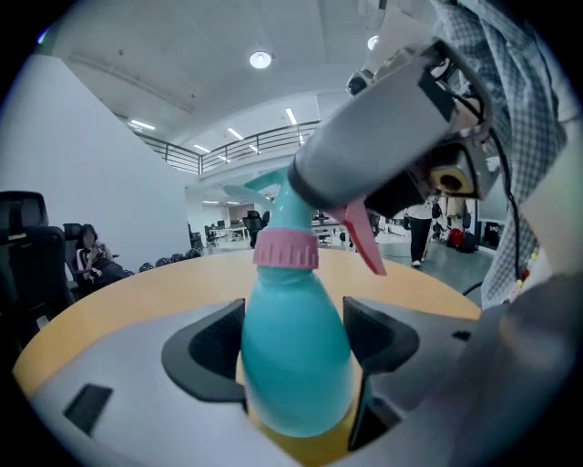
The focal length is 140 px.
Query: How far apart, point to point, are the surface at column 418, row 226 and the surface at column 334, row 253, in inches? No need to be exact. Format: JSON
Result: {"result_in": 64}
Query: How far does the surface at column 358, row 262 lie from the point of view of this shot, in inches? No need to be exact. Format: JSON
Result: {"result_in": 17}
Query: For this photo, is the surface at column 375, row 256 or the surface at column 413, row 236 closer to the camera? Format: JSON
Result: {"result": "surface at column 375, row 256"}
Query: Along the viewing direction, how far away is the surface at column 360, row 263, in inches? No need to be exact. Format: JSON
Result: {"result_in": 17}
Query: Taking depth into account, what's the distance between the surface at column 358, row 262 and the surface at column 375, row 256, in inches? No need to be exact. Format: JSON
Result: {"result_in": 15}
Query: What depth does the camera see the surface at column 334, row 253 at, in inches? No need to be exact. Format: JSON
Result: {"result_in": 23}
